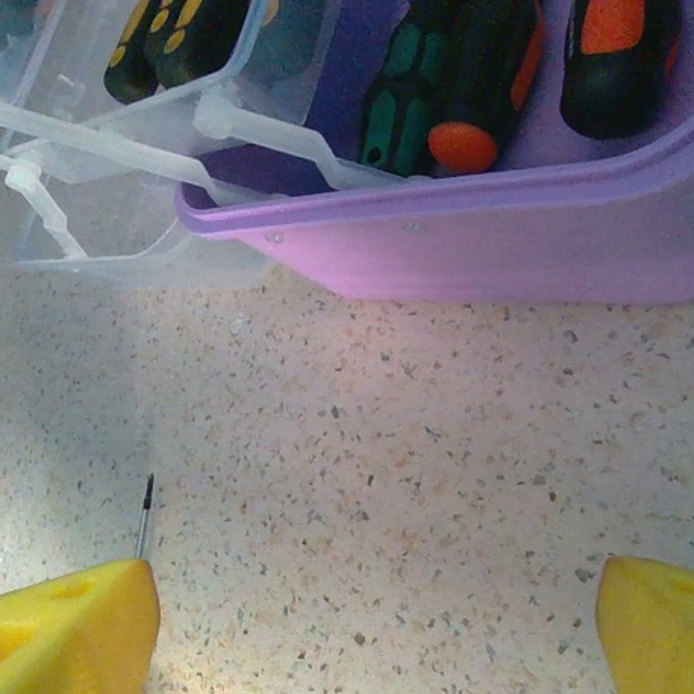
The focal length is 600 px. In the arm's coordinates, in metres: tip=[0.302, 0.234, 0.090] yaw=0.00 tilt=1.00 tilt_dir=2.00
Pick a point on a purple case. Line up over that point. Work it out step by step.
Purple case: at (517, 250)
Spot straight below the gripper: (541, 604)
Offset right in the image ≈ 0.020 m (as if seen from straight overhead; perspective puts the point's pixel left of the landing spot)
Offset up in the image ≈ 0.074 m
Image right, in the arm's axes = (cos(yaw), sin(yaw)) = (cos(0.00), sin(0.00)) = (1.000, 0.000)
Image up, in the arm's axes = (-sin(yaw), cos(yaw)) = (0.000, 1.000)
Move = offset right × image right + offset up × image up = 0.020 × (1.000, 0.000) + 0.074 × (0.000, 1.000) = (0.020, 0.074) m
Goal = tip + move = (0.302, 0.234) + (0.020, 0.074) = (0.322, 0.308) m
Length of the move = √(0.020² + 0.074²) = 0.077 m
Lined up already (within 0.02 m)? 0.077 ≥ 0.02, so no
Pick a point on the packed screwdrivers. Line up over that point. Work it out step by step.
Packed screwdrivers: at (464, 91)
Spot straight below the gripper: (541, 604)
Offset right in the image ≈ 0.006 m (as if seen from straight overhead; perspective puts the point's pixel left of the landing spot)
Offset up in the image ≈ 0.146 m
Image right, in the arm's axes = (cos(yaw), sin(yaw)) = (cos(0.00), sin(0.00)) = (1.000, 0.000)
Image up, in the arm's axes = (-sin(yaw), cos(yaw)) = (0.000, 1.000)
Move = offset right × image right + offset up × image up = 0.006 × (1.000, 0.000) + 0.146 × (0.000, 1.000) = (0.006, 0.146) m
Goal = tip + move = (0.302, 0.234) + (0.006, 0.146) = (0.308, 0.380) m
Length of the move = √(0.006² + 0.146²) = 0.146 m
Lined up already (within 0.02 m)? 0.146 ≥ 0.02, so no
